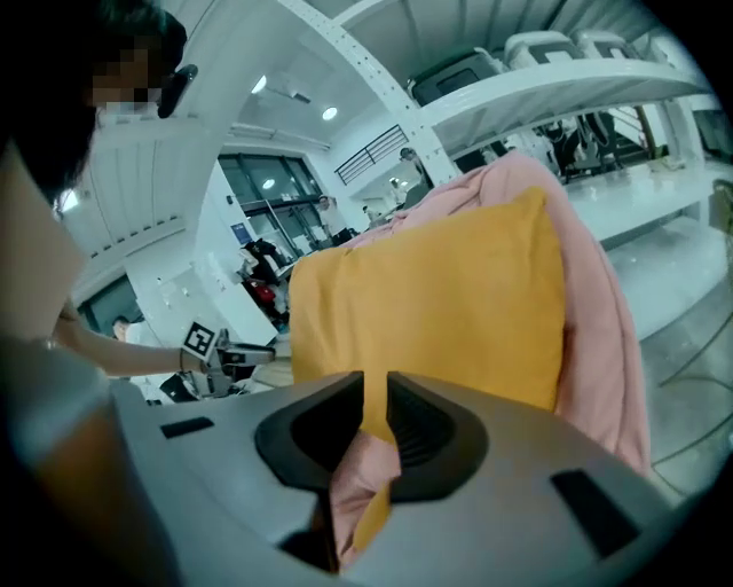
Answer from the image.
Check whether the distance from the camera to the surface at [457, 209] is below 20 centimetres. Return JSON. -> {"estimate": false}
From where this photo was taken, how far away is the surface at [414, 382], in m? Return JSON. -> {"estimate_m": 0.092}
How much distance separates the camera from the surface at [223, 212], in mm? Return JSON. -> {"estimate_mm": 2449}
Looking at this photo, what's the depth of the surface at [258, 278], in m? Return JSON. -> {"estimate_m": 2.622}
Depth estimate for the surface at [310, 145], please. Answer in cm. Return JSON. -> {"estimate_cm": 447.7}
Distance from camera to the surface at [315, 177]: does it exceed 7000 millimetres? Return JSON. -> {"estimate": false}
